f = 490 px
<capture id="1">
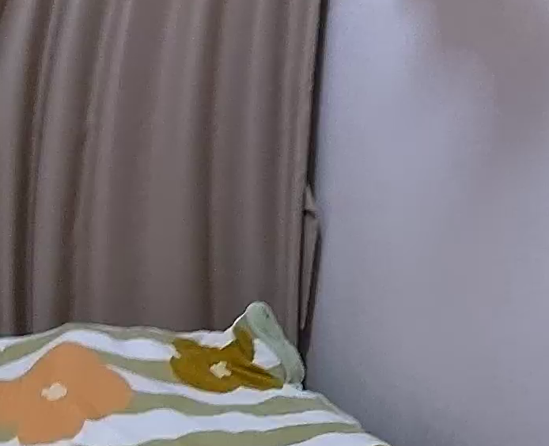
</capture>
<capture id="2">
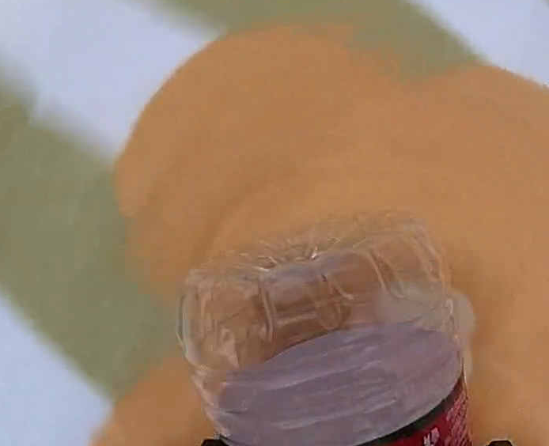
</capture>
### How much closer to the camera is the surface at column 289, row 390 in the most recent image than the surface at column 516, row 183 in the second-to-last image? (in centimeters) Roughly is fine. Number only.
62

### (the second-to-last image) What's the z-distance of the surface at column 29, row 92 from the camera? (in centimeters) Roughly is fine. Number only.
111

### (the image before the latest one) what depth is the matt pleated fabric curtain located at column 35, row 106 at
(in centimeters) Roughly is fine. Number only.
113

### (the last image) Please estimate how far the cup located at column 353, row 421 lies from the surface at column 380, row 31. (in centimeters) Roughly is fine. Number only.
13

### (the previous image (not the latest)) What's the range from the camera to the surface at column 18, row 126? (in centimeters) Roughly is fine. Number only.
108

